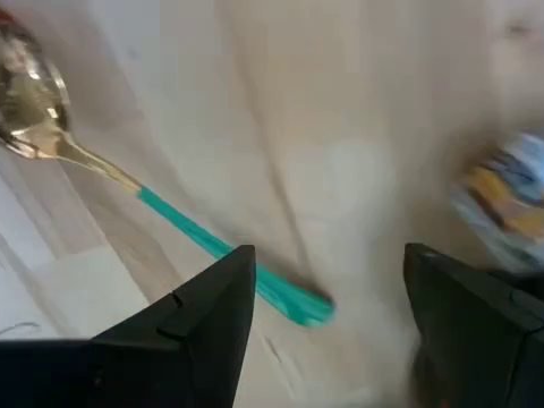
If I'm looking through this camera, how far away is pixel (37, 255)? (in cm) approximately 19.1 centimetres
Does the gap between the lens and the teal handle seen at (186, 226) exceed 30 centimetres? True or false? false
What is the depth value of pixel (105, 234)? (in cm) approximately 18.2 centimetres
